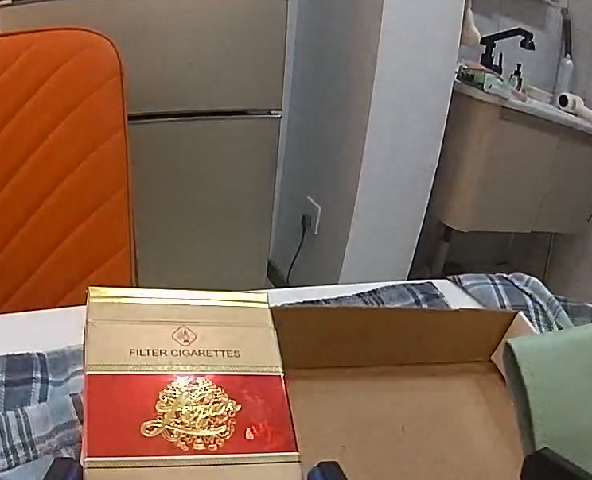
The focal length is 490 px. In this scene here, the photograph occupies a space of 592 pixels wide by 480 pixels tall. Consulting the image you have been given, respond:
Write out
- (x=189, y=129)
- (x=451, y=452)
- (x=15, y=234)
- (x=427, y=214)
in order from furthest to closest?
(x=427, y=214)
(x=189, y=129)
(x=15, y=234)
(x=451, y=452)

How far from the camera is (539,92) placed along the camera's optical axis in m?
1.724

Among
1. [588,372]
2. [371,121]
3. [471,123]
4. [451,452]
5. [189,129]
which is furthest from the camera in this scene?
[471,123]

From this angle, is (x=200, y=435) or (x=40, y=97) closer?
(x=200, y=435)

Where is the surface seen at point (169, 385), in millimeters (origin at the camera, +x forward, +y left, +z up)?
(114, 31, -36)

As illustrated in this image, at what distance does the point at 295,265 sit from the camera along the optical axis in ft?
5.045

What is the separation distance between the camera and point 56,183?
0.416m

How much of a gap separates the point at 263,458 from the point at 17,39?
458 millimetres

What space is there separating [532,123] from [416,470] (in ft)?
4.328

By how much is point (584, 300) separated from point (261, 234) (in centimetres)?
148.6

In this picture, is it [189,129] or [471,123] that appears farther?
[471,123]

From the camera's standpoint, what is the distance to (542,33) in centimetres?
169.5

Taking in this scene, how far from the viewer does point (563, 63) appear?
1.634 m

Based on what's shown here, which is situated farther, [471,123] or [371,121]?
[471,123]

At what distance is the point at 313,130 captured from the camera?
53.89 inches

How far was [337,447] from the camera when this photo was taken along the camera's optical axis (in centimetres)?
21.7

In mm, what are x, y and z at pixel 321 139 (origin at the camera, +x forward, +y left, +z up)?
(1333, -77, 278)

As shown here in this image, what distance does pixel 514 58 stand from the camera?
1639 millimetres

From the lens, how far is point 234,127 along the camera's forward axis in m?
0.921

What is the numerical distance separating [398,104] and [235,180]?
0.445 metres

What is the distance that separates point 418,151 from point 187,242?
24.47 inches

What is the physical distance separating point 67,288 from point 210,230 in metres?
0.573

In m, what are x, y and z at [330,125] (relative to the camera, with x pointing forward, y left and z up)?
(1.280, -0.099, 0.304)
